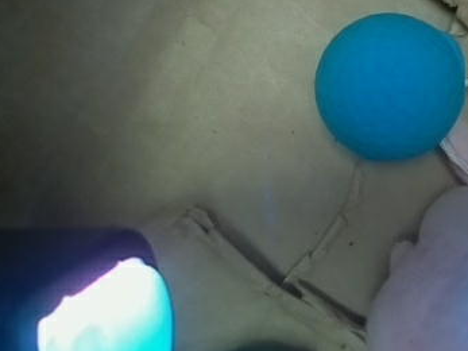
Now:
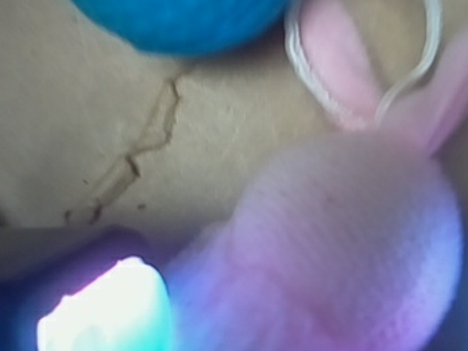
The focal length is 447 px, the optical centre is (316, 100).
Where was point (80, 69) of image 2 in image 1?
[303, 164]
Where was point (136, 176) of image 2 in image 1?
[346, 225]
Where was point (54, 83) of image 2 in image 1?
[288, 174]
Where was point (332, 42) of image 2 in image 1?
[457, 138]
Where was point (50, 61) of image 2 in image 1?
[283, 161]
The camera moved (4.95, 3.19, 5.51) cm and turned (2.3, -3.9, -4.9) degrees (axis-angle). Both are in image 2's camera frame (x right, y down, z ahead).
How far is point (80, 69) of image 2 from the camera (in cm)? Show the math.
In image 1: (303, 164)
Lens distortion: too large to triangulate
Depth by eye ≈ 8.5 cm
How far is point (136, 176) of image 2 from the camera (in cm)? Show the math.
In image 1: (346, 225)
Lens distortion: small
With the camera's turn undone = (346, 225) rotated by (-2.3, 3.9, 4.9) degrees = (365, 249)
Parallax in x = 365 - 136 = 229 px
Pixels from centre = 365 - 316 = 49 px
Depth = (focal length * move right - pixels from centre * move ahead) / parallax = (447 * 4.95 - 49 * 5.51) / 229 = (2212.65 - 269.99) / 229 = 1942.66 / 229 = 8.5 cm
